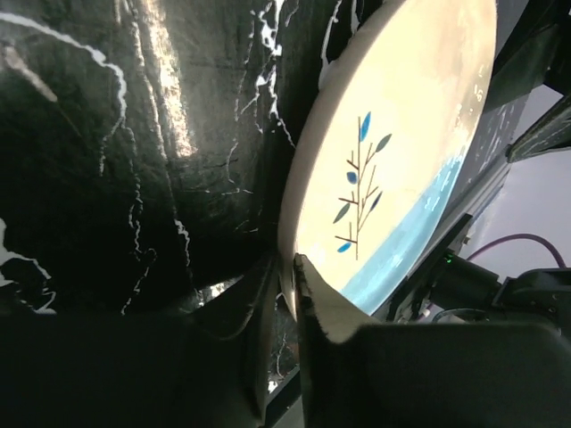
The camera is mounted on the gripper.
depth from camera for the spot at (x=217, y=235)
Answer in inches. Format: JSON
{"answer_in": 4.8}

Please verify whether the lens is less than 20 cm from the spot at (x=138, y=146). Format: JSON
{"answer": true}

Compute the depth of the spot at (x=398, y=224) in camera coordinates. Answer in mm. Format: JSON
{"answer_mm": 234}

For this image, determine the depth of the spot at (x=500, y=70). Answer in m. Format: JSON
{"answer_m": 0.244}

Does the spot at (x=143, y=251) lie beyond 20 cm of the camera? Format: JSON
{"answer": false}

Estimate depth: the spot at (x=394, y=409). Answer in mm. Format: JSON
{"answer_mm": 31}

